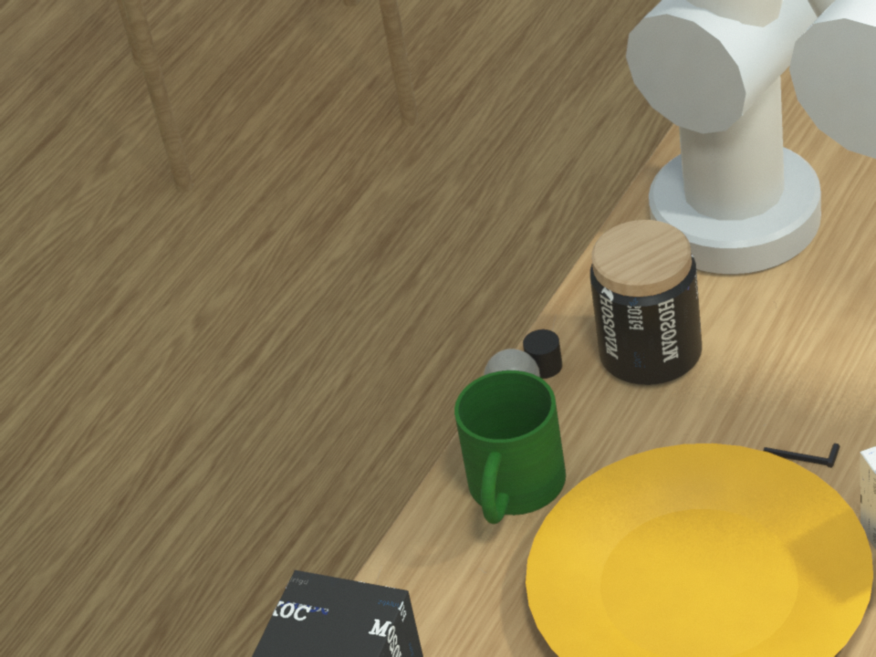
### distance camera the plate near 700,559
1.47 metres.

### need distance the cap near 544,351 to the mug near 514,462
0.15 metres.

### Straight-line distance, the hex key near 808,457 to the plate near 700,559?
0.12 metres.

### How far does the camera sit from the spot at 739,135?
1.63 metres.

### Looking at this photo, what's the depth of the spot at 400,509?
2.81 metres.

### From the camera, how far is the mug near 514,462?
1.50 metres.

